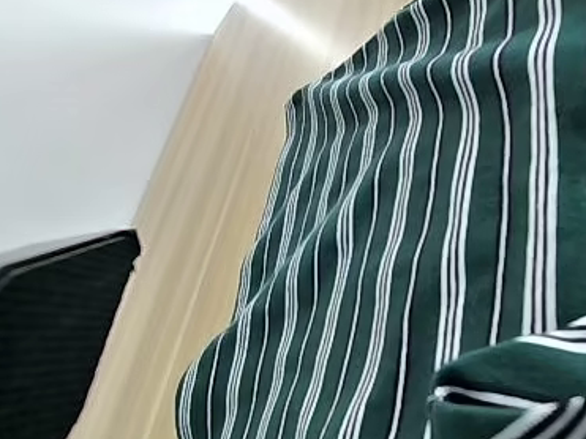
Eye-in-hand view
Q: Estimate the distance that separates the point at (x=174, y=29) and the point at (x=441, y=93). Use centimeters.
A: Roughly 76.1 centimeters
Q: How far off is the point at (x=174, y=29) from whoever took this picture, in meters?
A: Roughly 0.849 meters
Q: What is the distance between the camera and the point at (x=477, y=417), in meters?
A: Roughly 0.091 meters
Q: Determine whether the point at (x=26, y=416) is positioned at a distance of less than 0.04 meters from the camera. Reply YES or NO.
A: NO
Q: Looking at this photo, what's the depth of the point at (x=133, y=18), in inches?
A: Roughly 32.2 inches
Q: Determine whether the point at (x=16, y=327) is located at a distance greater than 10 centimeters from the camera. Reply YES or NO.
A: NO
